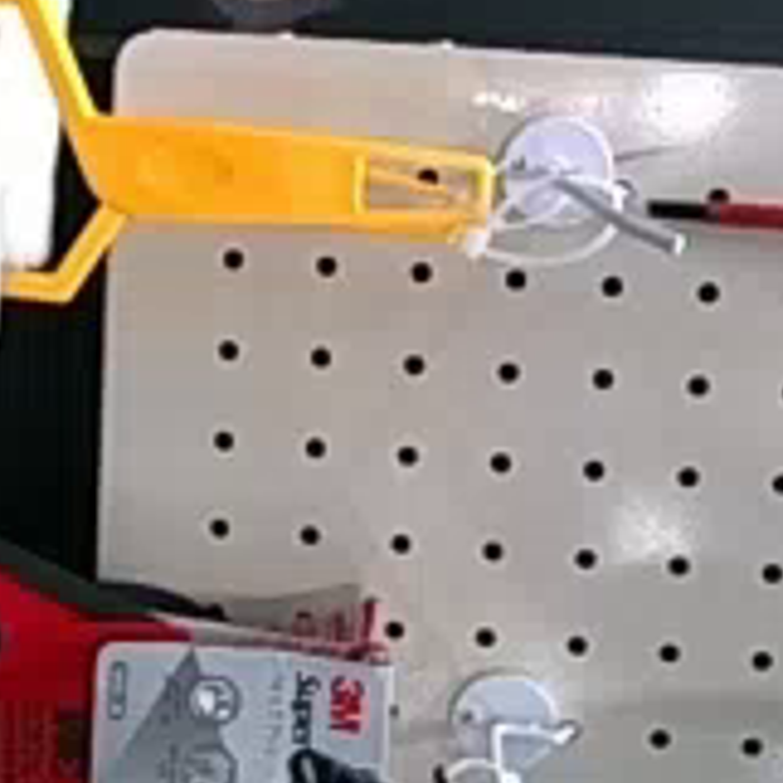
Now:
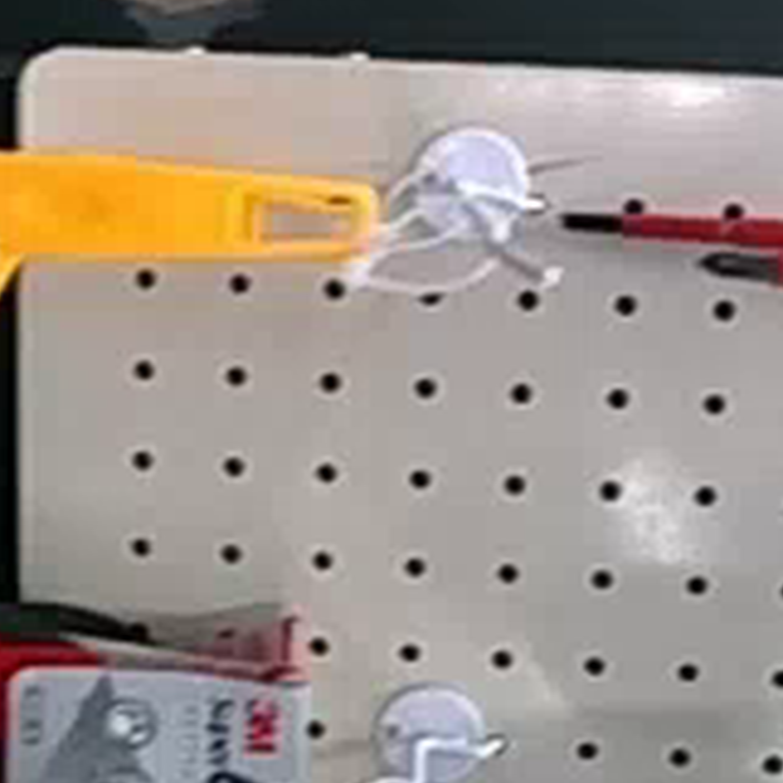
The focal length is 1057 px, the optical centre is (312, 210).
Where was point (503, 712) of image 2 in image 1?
[577, 698]
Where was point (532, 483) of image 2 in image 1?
[611, 469]
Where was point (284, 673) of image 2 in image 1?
[371, 651]
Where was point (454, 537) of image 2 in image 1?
[533, 522]
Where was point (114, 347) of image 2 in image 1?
[198, 327]
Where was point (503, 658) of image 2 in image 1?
[578, 645]
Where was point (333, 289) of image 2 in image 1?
[420, 271]
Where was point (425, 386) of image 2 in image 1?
[508, 371]
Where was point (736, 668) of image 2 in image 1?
out of view
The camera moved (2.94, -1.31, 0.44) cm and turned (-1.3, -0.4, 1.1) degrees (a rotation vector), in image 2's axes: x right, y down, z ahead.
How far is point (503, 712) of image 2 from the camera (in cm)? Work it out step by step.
Match in image 1: (577, 698)
Lens distortion: small
With the camera's turn undone = (577, 698) rotated by (1.3, 0.4, -1.1) degrees = (591, 665)
Disparity in x = 591 - 503 = 88 px
Pixels from centre = 591 - 312 = 279 px
Depth = (focal length × move right - pixels from centre × move ahead) / disparity = (1057 × 2.94 - 279 × 0.44) / 88 = (3107.58 - 122.76) / 88 = 2984.82 / 88 = 33.9 cm
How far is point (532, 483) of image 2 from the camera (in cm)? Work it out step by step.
Match in image 1: (611, 469)
Lens distortion: small
With the camera's turn undone = (611, 469) rotated by (1.3, 0.4, -1.1) degrees = (622, 438)
Disparity in x = 622 - 532 = 90 px
Pixels from centre = 622 - 312 = 310 px
Depth = (focal length × move right - pixels from centre × move ahead) / disparity = (1057 × 2.94 - 310 × 0.44) / 90 = (3107.58 - 136.4) / 90 = 2971.18 / 90 = 33.0 cm
